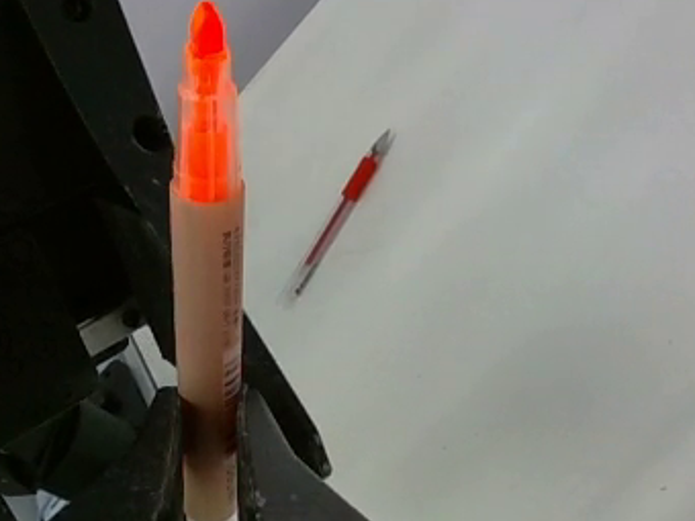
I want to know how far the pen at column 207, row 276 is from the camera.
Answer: 115 mm
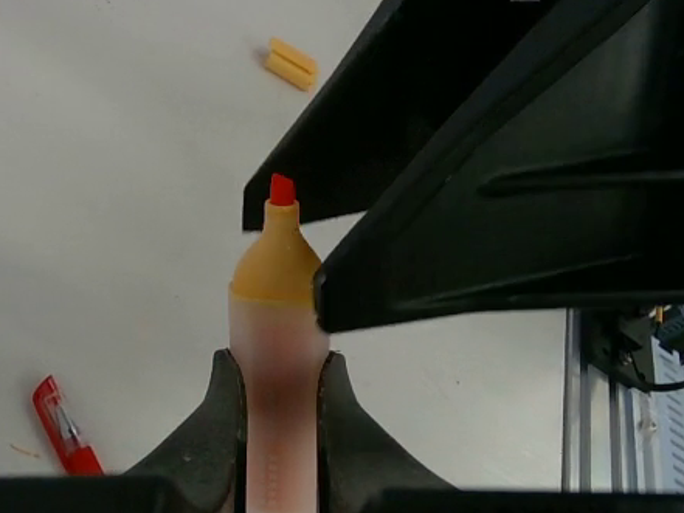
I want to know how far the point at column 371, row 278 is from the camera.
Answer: 104 mm
